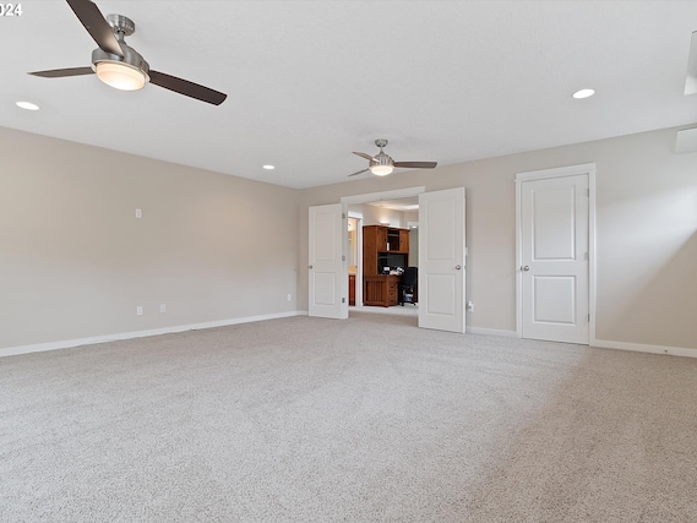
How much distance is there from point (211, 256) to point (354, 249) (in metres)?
4.27

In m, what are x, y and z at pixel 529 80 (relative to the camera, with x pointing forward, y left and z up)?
(3.08, -1.53, 1.53)

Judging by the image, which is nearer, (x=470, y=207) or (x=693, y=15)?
(x=693, y=15)

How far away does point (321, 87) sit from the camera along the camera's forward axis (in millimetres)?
3256

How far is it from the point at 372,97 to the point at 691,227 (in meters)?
3.73

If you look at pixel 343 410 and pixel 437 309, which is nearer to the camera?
pixel 343 410

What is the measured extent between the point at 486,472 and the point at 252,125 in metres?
3.92

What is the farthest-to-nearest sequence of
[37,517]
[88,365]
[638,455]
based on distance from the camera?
[88,365], [638,455], [37,517]

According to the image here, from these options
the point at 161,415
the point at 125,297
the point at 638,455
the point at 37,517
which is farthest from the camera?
the point at 125,297

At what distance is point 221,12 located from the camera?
232 cm

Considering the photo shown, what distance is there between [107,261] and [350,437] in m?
4.51

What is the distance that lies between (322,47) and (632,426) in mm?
3239

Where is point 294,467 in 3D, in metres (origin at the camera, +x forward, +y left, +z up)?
(1.84, 0.26, -1.02)

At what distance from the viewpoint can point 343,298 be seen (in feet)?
23.1

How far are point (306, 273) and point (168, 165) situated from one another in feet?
10.4

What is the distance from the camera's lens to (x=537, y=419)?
236 cm

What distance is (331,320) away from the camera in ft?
22.4

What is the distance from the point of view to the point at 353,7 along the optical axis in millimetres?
2240

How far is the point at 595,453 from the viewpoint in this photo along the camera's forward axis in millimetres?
1932

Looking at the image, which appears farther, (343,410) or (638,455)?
(343,410)

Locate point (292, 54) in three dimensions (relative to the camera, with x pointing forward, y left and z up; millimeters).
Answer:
(2753, 414, 1530)

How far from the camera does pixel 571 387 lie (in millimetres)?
2980

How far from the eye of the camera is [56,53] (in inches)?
111
